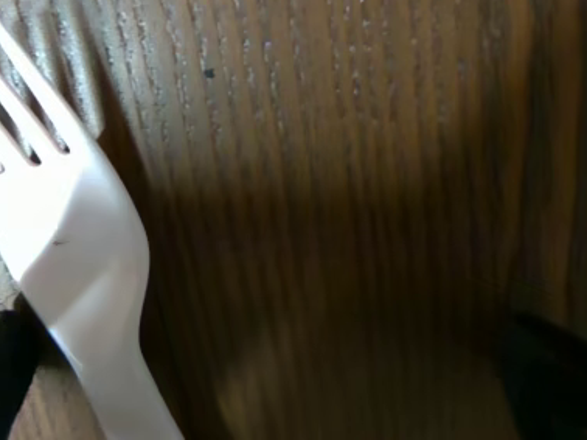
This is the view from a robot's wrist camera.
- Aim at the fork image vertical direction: Up.
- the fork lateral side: Left.
